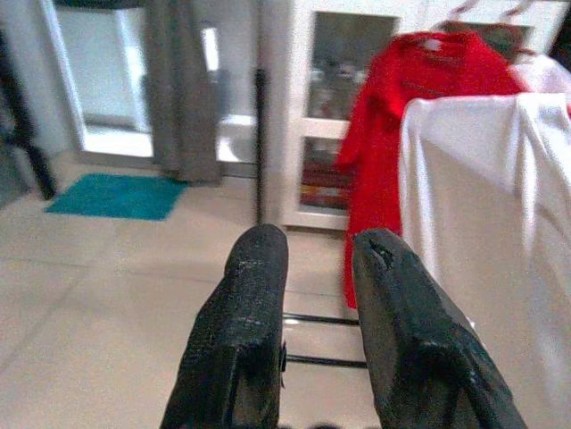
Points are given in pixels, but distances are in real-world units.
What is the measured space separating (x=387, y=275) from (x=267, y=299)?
2.5 cm

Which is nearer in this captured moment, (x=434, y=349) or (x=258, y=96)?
(x=434, y=349)

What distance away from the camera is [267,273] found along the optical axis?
0.072 meters

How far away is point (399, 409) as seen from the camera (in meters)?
0.065

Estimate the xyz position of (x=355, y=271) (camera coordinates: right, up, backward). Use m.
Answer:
(0.016, -0.014, -0.089)

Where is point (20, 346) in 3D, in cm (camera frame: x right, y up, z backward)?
(-69.1, -33.7, -92.5)

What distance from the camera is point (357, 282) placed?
0.287ft

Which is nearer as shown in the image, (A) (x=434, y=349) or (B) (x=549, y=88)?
(A) (x=434, y=349)

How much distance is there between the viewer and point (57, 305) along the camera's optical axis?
3.391 ft

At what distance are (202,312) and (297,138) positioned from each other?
43.63 inches

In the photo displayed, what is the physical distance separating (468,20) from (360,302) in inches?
42.83

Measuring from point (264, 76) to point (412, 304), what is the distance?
2.064 ft

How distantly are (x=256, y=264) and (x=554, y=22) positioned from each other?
117.9 centimetres

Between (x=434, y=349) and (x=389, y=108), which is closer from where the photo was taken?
(x=434, y=349)

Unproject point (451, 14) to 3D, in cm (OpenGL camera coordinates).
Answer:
(41.6, 51.4, -92.3)

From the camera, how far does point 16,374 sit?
872 mm

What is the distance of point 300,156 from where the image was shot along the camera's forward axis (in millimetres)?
1180

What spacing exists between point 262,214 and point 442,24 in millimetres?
693

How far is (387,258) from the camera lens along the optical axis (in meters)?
0.077

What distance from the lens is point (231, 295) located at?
0.218 feet

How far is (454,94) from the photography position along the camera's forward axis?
0.567 m
